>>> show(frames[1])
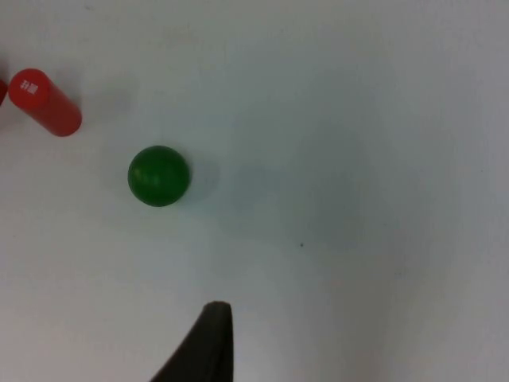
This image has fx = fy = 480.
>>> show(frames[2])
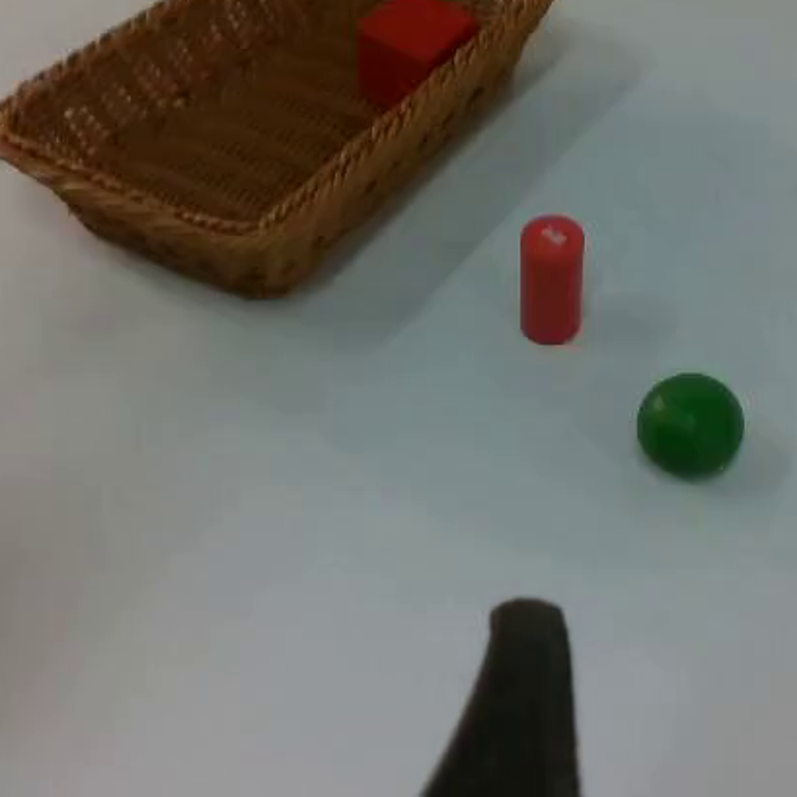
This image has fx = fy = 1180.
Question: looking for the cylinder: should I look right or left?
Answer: right

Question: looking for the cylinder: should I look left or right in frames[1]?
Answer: left

